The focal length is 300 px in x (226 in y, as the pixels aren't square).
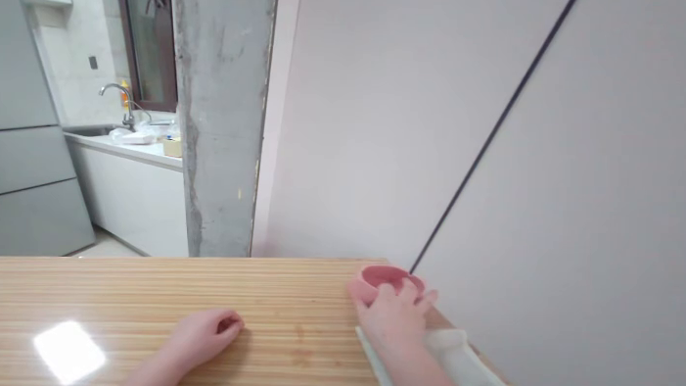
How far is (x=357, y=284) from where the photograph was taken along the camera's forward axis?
51.0 centimetres

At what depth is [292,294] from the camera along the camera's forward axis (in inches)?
20.03

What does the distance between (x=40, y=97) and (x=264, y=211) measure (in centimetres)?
116.0

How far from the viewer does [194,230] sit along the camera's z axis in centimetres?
87.5

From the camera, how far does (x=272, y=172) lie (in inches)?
29.37

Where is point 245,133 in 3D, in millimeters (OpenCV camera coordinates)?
(-201, -175, 657)

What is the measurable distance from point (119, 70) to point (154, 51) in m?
0.28

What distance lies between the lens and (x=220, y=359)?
34.1 centimetres

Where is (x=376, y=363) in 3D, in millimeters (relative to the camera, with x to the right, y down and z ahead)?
(42, 274, 391)

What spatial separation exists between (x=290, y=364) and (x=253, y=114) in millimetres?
583

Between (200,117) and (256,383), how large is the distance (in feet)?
2.30

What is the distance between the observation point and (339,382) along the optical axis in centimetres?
36.8

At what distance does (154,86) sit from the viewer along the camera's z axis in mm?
1823

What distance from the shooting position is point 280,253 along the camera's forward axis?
2.734 feet

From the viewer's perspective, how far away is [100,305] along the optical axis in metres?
0.36

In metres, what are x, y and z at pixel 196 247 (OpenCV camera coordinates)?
(-0.460, 0.232, 0.908)
